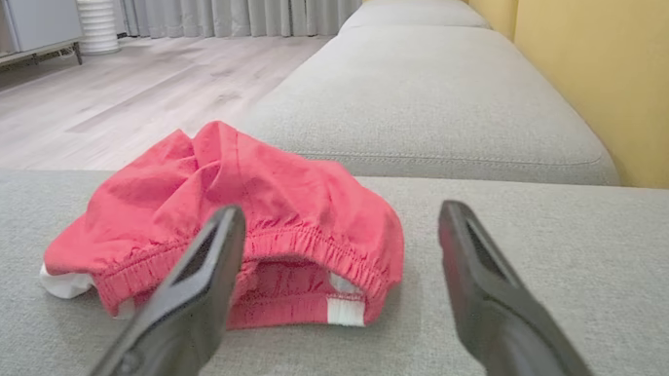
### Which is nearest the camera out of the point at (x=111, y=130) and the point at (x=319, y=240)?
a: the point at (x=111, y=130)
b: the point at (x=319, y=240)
b

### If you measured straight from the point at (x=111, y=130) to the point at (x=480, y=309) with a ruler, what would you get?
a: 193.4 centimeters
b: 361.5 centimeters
a

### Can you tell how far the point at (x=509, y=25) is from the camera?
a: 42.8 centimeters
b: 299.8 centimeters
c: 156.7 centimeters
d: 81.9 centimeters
c

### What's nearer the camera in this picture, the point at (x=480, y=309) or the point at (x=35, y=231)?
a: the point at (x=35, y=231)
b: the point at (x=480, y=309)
b

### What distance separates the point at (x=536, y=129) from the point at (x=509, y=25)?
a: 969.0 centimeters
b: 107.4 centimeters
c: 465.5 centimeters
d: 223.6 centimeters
b

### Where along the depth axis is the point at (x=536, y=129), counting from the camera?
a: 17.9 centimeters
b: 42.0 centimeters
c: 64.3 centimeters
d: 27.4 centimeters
c

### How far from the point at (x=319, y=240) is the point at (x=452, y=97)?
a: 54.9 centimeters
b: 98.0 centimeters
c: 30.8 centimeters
a

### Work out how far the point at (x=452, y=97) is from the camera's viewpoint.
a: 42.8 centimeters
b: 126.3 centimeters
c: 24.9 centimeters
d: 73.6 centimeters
d

